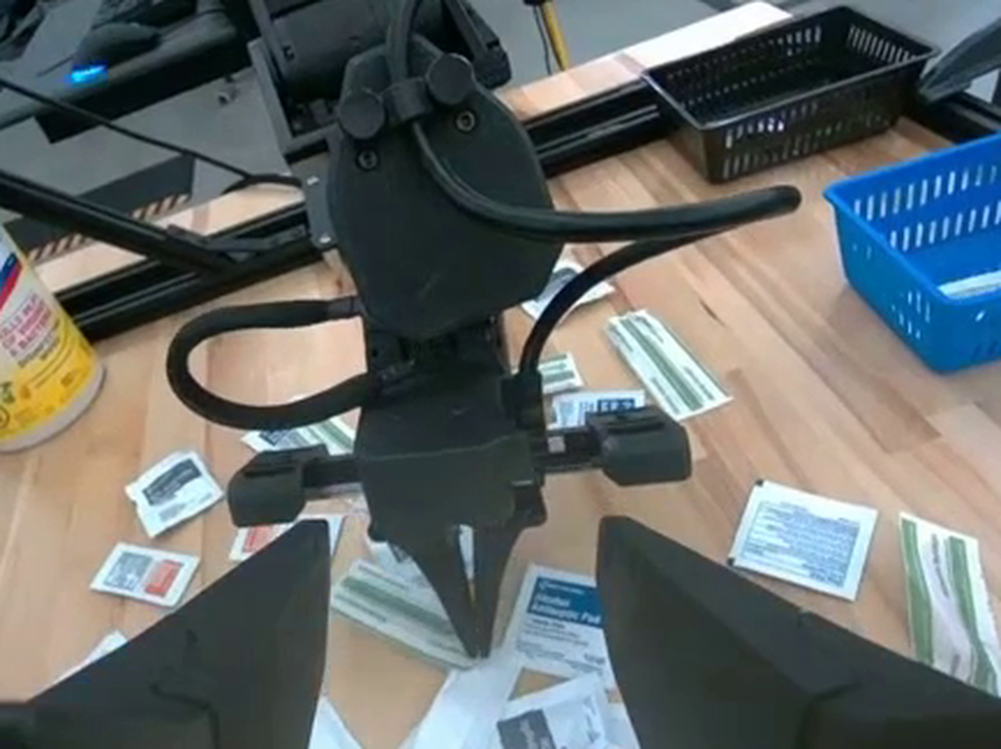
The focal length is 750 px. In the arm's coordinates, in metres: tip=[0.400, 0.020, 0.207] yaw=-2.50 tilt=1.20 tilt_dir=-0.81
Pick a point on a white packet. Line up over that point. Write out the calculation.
White packet: at (144, 574)
Spot straight below the gripper: below the image
Gap right in the image ≈ -0.224 m
Gap up in the image ≈ 0.183 m
Image right, in the arm's axes = (cos(yaw), sin(yaw)) = (cos(-2.50), sin(-2.50)) = (-0.801, -0.598)
Image up, in the arm's axes = (-sin(yaw), cos(yaw)) = (0.598, -0.801)
Move = gap right × image right + gap up × image up = -0.224 × (-0.801, -0.598) + 0.183 × (0.598, -0.801) = (0.289, -0.013) m
Target = tip + move = (0.400, 0.020) + (0.289, -0.013) = (0.689, 0.007) m
Length of the move = √(0.289² + (-0.013)²) = 0.289 m
Lined up before moving (within 0.02 m)? 0.289 ≥ 0.02, so no
